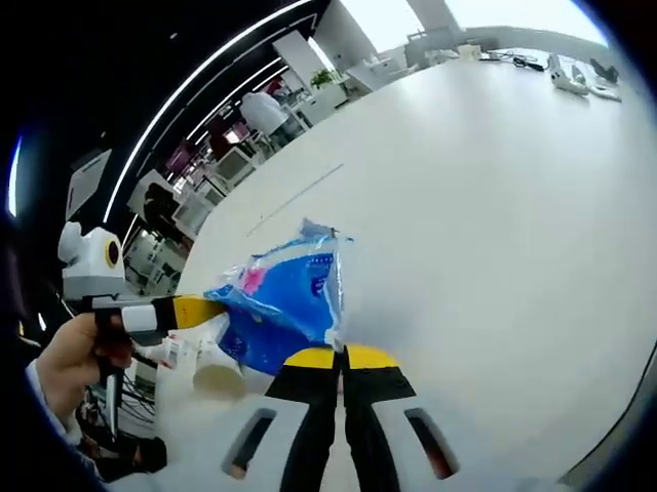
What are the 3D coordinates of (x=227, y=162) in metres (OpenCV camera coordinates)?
(-1.304, -1.025, 2.151)

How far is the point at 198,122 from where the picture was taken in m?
3.905

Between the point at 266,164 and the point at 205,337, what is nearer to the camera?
the point at 205,337

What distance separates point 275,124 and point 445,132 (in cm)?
251.1

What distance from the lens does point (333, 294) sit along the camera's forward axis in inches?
4.73

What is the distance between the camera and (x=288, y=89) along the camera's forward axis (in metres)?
4.289

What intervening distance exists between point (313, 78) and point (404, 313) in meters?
3.700

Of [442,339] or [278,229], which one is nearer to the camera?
[442,339]

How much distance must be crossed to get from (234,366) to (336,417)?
0.137m

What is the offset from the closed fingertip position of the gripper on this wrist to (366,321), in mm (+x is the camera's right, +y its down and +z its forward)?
(15, 13, 69)

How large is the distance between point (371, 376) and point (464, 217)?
0.637ft

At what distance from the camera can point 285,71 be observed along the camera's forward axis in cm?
395.4

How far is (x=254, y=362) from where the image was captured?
0.494 ft

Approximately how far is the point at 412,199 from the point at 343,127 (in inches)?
19.40

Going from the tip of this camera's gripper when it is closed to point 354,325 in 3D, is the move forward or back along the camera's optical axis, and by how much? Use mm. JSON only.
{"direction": "forward", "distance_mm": 73}

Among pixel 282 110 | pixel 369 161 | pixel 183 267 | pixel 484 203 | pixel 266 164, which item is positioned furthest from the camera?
pixel 183 267

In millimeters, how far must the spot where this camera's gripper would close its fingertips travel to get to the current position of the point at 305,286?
46

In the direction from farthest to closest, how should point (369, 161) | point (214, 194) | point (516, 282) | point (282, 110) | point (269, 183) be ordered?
point (214, 194) > point (282, 110) > point (269, 183) > point (369, 161) > point (516, 282)

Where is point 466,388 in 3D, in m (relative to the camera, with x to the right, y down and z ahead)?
(0.093, 0.102, 0.113)

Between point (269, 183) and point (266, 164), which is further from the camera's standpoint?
point (266, 164)

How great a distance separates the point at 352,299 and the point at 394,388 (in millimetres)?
157

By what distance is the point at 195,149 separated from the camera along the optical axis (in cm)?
258.6

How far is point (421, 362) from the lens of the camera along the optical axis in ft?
0.479

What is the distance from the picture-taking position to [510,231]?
0.160m

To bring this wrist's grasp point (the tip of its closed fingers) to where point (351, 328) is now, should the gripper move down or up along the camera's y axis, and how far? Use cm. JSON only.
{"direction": "down", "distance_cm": 2.1}

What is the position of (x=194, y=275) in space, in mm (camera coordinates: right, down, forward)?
(-459, 82, 577)

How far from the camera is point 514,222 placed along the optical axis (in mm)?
161
